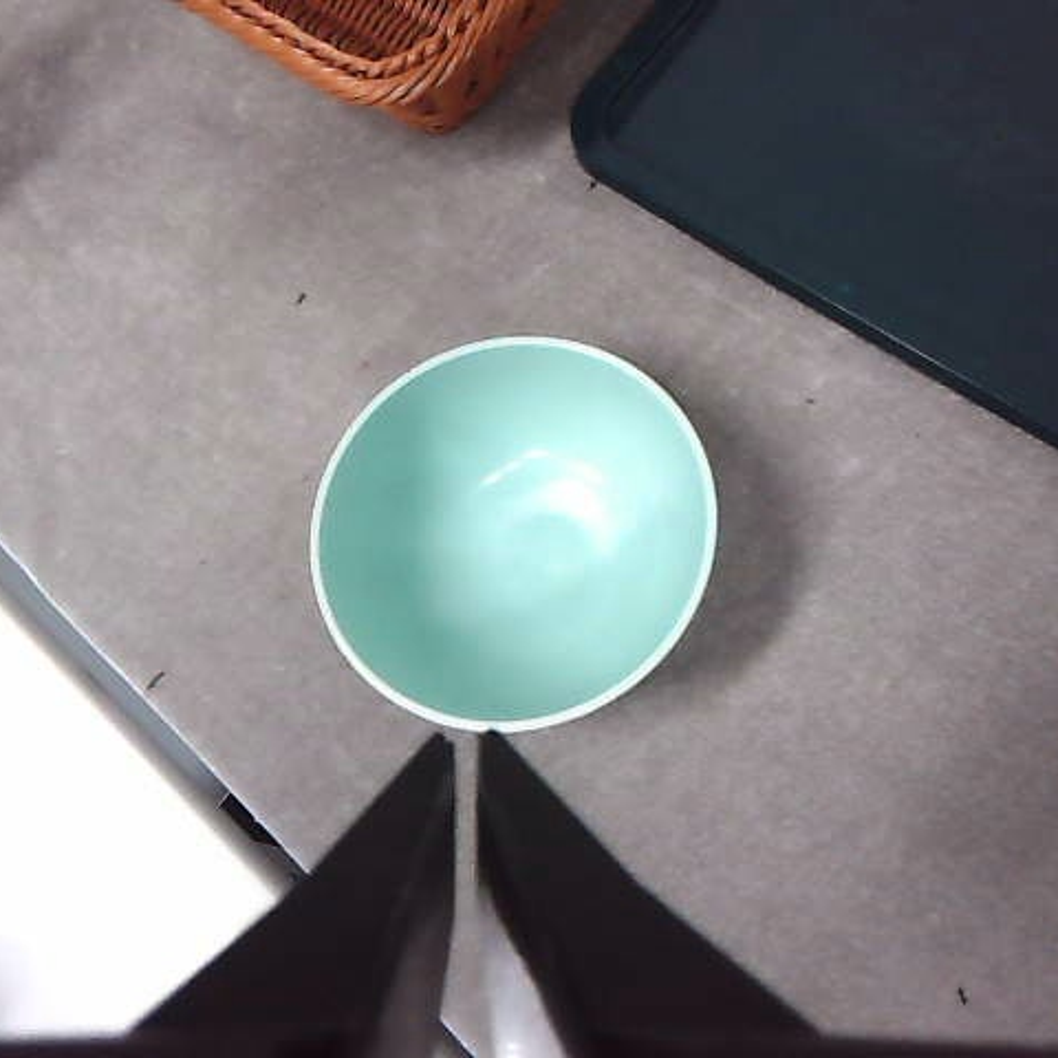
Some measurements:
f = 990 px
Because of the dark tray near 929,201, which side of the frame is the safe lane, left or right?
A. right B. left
B
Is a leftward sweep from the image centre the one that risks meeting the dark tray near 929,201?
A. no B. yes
A
